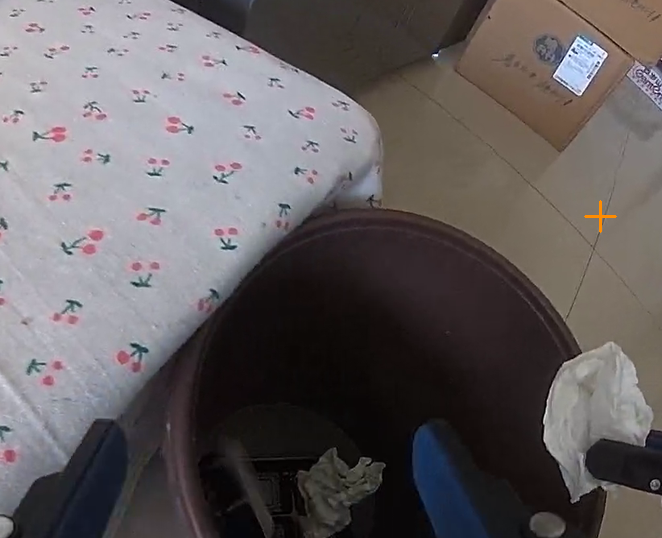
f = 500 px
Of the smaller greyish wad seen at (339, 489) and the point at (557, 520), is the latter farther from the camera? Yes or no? no
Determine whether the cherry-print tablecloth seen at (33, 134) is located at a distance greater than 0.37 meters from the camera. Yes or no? no
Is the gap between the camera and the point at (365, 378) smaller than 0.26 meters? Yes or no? no
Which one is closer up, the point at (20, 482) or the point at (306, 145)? the point at (20, 482)
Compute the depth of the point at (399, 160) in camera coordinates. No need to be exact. 0.80 meters
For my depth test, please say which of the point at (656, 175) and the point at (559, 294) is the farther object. the point at (656, 175)
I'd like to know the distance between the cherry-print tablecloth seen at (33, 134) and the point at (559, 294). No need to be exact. 0.79 meters
